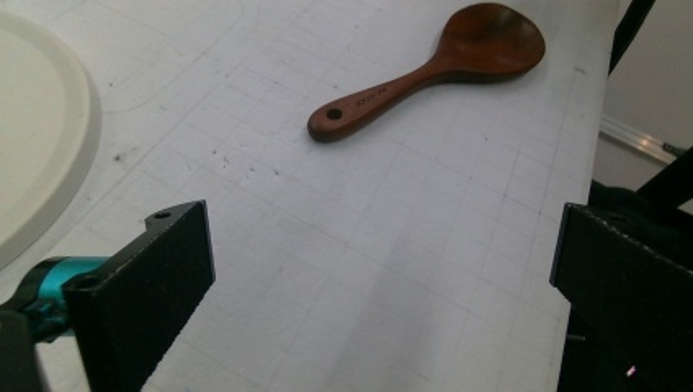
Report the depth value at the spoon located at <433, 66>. 0.248 metres
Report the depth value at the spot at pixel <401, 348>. 0.171 metres
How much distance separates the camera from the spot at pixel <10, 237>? 0.162 metres
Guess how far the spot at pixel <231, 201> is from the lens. 0.195 metres
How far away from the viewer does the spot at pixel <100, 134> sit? 0.204 metres
